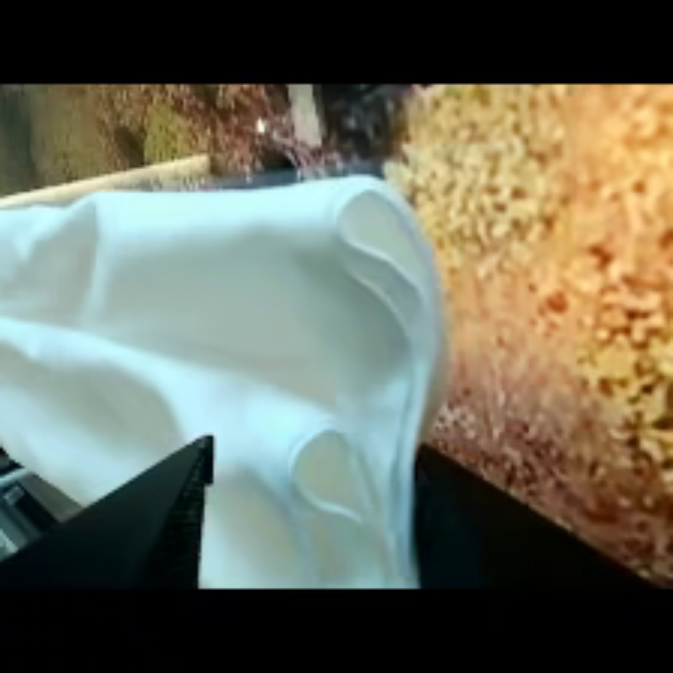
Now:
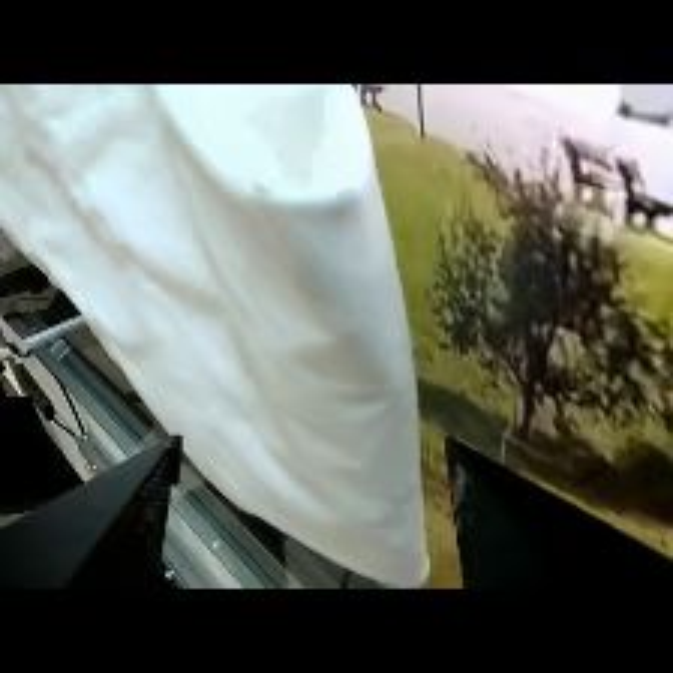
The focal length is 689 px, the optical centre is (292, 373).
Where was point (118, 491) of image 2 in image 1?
on the gripper
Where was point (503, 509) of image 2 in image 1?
on the gripper
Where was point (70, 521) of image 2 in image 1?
on the gripper
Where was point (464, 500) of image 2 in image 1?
on the gripper
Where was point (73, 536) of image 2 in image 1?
on the gripper
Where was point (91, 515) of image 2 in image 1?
on the gripper
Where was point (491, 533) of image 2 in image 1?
on the gripper
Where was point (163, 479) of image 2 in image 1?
on the gripper
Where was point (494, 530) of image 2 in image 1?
on the gripper
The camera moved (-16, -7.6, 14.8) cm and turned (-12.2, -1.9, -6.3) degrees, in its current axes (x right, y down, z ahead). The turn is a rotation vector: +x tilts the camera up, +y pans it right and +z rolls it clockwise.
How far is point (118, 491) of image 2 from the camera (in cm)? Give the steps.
In image 1: it moves with the camera, so can't triangulate
Depth by eye ≈ 13.3 cm
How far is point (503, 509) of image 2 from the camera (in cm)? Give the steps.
In image 1: it moves with the camera, so can't triangulate
Depth by eye ≈ 12.9 cm
